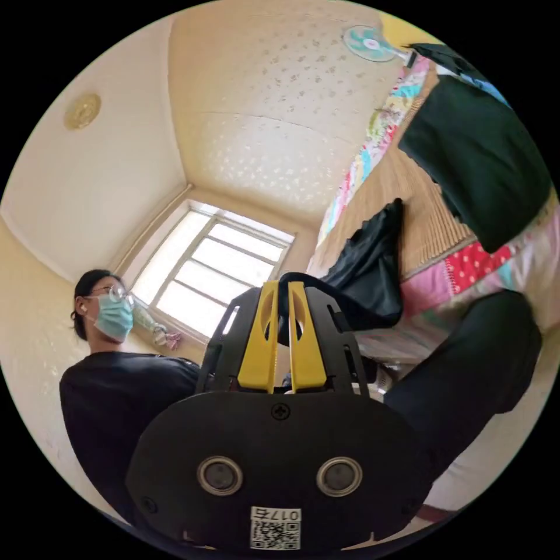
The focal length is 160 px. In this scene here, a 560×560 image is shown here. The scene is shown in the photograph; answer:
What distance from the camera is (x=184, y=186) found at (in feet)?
7.582

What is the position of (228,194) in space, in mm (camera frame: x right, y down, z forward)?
(-828, -1428, 2265)

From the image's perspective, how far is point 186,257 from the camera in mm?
2179

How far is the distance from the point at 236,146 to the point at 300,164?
82.7 cm

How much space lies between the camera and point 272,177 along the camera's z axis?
1766 mm

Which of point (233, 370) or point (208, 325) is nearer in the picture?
point (233, 370)

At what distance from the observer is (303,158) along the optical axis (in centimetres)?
143.1

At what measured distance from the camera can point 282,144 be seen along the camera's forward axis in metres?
1.359

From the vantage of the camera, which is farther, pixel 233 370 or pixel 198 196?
pixel 198 196

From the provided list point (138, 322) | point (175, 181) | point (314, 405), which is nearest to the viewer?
point (314, 405)

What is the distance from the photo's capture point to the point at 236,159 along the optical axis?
1680 millimetres

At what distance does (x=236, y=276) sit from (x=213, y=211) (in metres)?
1.195

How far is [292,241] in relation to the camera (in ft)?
7.231

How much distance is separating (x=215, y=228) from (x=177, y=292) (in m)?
1.158

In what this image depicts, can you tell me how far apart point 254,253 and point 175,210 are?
1560 mm

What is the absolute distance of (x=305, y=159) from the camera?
1427 millimetres

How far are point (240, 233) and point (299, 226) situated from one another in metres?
0.920

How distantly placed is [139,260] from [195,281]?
3.471 ft

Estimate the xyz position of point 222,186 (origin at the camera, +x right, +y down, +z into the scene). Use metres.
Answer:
(-0.903, -1.519, 2.168)

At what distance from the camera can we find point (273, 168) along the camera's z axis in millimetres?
1652

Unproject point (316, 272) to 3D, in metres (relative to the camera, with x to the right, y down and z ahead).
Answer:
(0.290, -0.108, 1.322)

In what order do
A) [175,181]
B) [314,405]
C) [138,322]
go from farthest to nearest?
1. [175,181]
2. [138,322]
3. [314,405]
